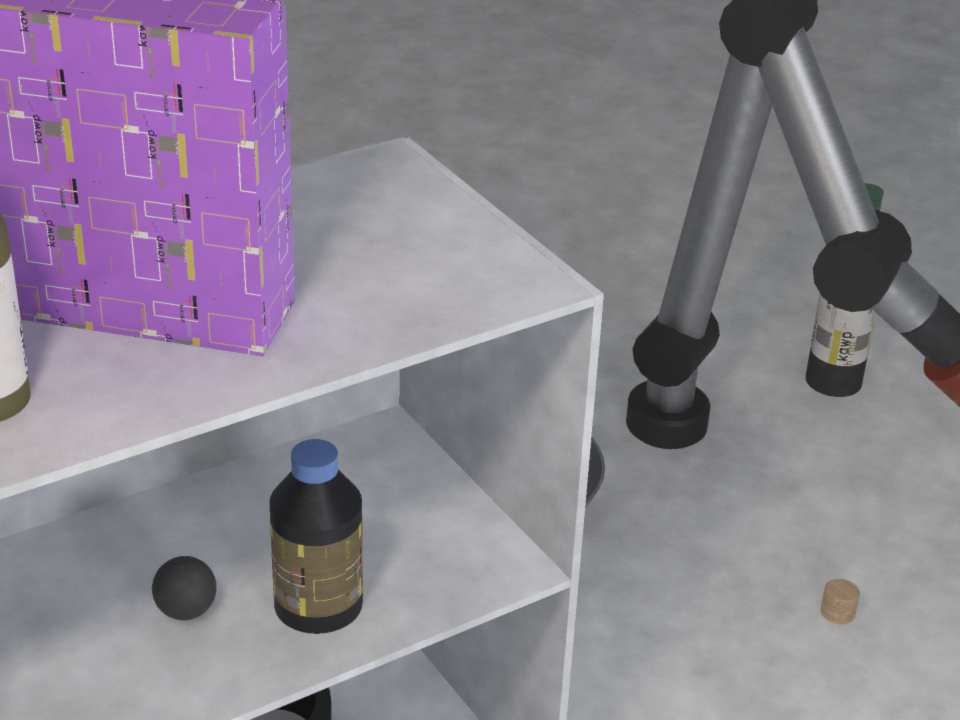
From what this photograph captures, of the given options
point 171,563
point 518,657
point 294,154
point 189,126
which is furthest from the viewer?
point 294,154

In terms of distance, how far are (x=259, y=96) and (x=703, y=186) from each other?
724 millimetres

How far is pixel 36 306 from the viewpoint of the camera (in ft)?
3.343

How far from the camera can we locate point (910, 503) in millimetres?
1670

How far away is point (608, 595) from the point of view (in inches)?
60.91

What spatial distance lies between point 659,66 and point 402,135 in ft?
1.419

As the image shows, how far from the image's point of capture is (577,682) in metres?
1.456

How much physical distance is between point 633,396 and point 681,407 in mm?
52

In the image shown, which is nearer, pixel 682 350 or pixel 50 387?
pixel 50 387

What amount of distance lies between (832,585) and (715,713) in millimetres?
177

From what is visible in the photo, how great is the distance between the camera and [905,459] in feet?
5.668

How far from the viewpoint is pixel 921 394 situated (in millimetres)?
1822

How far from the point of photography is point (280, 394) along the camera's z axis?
3.196 feet

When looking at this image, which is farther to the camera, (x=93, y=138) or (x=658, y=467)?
(x=658, y=467)

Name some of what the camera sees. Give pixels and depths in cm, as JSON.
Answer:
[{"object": "ball", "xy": [184, 588], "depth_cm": 113.1}, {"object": "bottle", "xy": [316, 542], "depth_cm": 110.5}]

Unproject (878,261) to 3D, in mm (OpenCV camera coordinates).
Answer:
(327, -81, 1411)

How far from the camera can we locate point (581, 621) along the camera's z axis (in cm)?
151.8

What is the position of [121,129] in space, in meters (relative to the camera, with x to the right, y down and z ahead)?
(-0.195, -0.126, 0.938)
